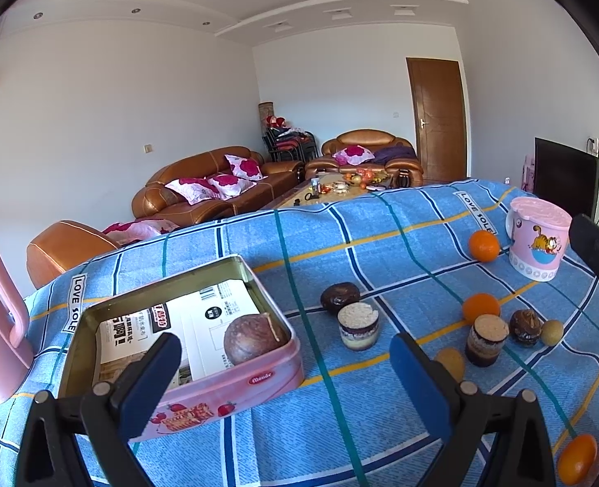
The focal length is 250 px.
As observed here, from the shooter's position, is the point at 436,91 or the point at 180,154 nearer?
the point at 180,154

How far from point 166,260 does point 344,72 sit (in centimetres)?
424.7

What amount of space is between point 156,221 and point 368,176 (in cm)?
152.9

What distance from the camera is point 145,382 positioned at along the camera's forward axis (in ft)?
0.209

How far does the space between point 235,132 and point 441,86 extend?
3.321m

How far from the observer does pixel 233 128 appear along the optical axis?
336.1 centimetres

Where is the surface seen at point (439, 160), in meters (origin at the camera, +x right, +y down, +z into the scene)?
(2.282, -1.379, 3.480)

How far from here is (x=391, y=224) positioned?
321mm

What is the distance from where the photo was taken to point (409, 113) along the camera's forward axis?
332.1 centimetres

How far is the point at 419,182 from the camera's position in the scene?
2.800 m

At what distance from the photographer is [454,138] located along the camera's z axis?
127.13 inches

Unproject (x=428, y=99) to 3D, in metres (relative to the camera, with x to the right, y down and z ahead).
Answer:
(2.051, -2.299, 3.109)

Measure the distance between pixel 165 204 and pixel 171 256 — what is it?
6.751 ft

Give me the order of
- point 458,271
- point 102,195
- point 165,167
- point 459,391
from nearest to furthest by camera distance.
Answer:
point 459,391
point 458,271
point 102,195
point 165,167

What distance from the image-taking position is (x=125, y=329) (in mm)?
220

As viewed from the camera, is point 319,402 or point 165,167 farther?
point 165,167

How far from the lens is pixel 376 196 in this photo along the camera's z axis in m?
0.360
